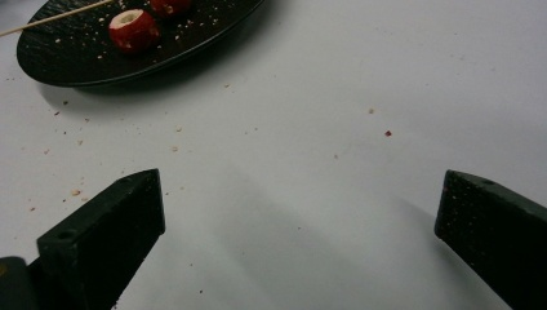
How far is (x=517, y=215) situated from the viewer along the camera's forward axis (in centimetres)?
6.1

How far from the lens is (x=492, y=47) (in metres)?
0.145

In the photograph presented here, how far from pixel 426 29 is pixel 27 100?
0.903ft

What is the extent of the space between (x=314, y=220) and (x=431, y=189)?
0.048 meters

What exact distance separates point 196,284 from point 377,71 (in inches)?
5.35

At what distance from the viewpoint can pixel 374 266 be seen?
0.325ft

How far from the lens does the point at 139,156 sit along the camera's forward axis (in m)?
0.151

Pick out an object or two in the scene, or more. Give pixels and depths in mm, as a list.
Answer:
- plate [79,66]: 186 mm

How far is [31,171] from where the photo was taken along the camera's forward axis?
0.162 meters

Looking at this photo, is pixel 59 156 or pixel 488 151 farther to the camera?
pixel 59 156

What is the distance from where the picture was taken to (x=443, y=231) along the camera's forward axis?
0.085 metres

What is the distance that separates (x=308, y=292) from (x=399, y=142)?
0.244 ft

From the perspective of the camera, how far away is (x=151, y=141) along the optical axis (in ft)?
0.513

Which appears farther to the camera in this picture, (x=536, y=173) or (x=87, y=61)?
(x=87, y=61)

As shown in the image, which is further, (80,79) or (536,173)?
(80,79)

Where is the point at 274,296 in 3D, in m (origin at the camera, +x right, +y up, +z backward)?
(0.001, -0.051, -0.100)

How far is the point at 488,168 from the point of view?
110 millimetres

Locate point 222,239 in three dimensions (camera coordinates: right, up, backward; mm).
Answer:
(-21, -35, -116)
